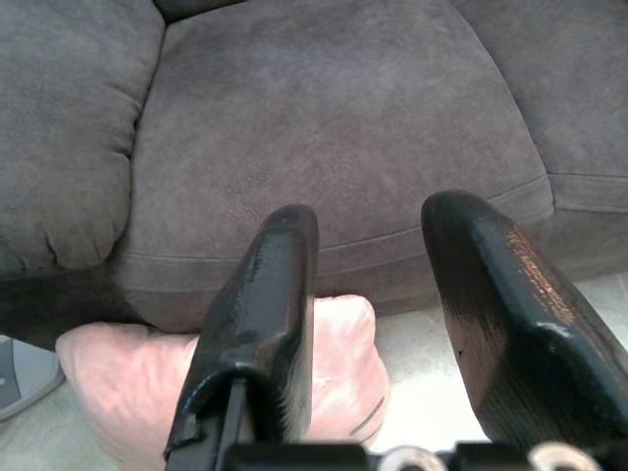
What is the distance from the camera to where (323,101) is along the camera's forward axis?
0.449m

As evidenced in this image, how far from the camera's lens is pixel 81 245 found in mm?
348

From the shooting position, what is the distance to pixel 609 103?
0.439 meters

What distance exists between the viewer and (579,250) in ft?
1.587

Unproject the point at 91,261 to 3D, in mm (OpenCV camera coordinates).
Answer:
(-205, 29, 361)

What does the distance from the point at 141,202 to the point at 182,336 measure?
0.574 feet

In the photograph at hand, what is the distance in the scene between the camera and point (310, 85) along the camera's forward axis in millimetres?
465

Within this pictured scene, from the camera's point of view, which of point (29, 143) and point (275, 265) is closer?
point (275, 265)

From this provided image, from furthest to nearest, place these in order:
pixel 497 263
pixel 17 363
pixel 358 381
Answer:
1. pixel 17 363
2. pixel 358 381
3. pixel 497 263

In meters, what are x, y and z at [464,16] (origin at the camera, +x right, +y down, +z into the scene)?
(0.217, -0.309, 0.567)

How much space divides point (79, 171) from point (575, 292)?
39.8cm

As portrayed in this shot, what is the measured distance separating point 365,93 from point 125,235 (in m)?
0.303

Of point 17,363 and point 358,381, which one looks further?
point 17,363

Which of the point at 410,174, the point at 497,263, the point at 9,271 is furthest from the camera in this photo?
the point at 410,174

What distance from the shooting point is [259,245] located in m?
0.071

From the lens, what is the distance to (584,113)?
1.448ft

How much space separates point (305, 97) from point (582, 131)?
0.311 m

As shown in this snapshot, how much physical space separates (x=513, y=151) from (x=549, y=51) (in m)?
0.165

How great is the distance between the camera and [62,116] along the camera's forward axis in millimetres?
376

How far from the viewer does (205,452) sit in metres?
0.061

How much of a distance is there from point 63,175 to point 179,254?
125mm

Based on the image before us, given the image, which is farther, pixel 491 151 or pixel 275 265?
pixel 491 151

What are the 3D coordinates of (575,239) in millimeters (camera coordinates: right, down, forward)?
(308, 12, 463)
